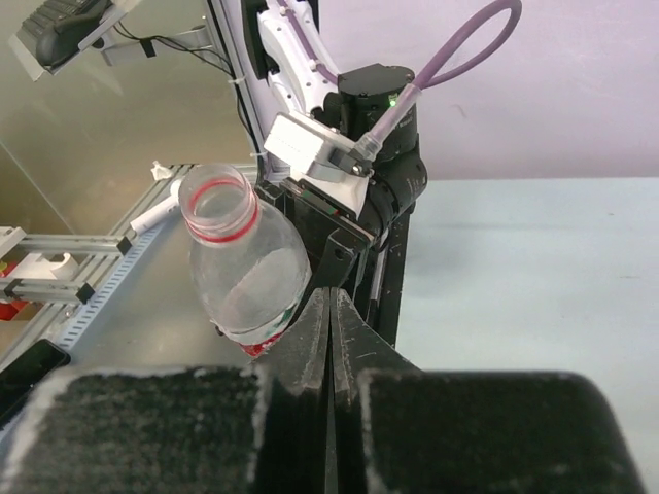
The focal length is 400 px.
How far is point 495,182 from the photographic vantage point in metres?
0.764

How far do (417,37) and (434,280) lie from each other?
417mm

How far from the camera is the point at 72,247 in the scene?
0.809 metres

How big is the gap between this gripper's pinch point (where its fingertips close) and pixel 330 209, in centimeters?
12.9

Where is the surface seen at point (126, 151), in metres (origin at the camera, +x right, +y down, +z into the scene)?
(-0.592, -0.278, 1.137)

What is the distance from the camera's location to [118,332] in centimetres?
63.8

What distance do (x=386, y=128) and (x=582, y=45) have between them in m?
0.611

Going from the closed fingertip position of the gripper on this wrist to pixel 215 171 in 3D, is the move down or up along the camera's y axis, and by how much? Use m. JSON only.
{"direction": "up", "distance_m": 0.051}

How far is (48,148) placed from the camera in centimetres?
126.5

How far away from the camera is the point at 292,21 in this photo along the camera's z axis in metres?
0.458

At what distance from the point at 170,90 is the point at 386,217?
2.807ft

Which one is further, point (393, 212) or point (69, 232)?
point (69, 232)

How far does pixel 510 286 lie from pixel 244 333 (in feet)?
1.513

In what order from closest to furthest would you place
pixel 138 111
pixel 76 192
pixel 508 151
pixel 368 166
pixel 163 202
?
pixel 368 166
pixel 508 151
pixel 163 202
pixel 138 111
pixel 76 192

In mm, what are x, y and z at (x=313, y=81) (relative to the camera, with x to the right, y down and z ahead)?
(-21, -175, 419)

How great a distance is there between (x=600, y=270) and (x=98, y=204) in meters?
1.440

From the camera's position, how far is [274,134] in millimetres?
238

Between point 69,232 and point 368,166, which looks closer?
point 368,166

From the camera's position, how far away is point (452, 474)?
0.029 m

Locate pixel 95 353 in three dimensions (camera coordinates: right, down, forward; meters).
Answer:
(-0.367, 0.160, 0.613)

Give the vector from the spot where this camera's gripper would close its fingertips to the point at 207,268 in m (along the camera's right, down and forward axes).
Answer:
(-0.059, -0.008, 0.044)

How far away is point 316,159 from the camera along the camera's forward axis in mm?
226

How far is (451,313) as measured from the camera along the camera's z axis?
0.564 meters

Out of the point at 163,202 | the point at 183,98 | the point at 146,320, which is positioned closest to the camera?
the point at 146,320

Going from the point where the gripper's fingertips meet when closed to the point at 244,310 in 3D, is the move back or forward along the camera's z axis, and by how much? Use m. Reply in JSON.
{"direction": "forward", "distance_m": 0.066}

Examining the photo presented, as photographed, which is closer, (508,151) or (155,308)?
(155,308)

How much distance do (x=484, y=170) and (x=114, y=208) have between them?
1164 millimetres
